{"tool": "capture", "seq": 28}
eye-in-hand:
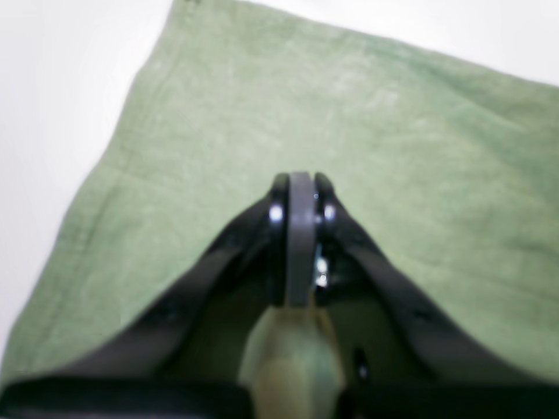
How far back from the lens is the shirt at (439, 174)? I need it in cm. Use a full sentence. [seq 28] In camera coordinates, the shirt at (439, 174) has a depth of 16.8 cm.
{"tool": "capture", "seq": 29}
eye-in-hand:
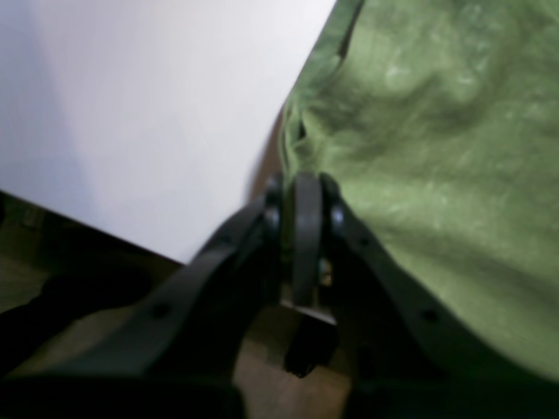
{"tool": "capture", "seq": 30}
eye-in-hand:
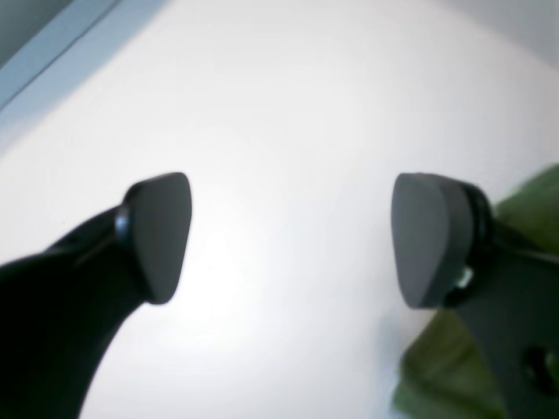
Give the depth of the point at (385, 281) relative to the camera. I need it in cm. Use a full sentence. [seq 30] The point at (385, 281) has a depth from the camera of 24.6 cm.
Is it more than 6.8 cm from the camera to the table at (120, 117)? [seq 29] Yes.
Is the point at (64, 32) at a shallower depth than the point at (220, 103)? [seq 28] No.
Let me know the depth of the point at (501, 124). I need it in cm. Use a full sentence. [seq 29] The image puts the point at (501, 124) at a depth of 14.4 cm.
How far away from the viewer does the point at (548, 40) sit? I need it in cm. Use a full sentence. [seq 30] In camera coordinates, the point at (548, 40) has a depth of 26.3 cm.
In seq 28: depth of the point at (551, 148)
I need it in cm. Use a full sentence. Measured from the camera, the point at (551, 148) is 16.1 cm away.
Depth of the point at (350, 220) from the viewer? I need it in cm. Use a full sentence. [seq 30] The distance from the camera to the point at (350, 220) is 26.6 cm.
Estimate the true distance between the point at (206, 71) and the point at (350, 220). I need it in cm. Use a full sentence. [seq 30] The point at (350, 220) lies at a distance from the point at (206, 71) of about 22.8 cm.
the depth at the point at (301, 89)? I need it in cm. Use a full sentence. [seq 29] Measured from the camera, the point at (301, 89) is 13.6 cm away.
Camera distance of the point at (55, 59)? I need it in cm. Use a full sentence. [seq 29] The range from the camera to the point at (55, 59) is 14.7 cm.
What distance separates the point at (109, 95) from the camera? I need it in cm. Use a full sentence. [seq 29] Along the camera's viewing axis, the point at (109, 95) is 14.9 cm out.
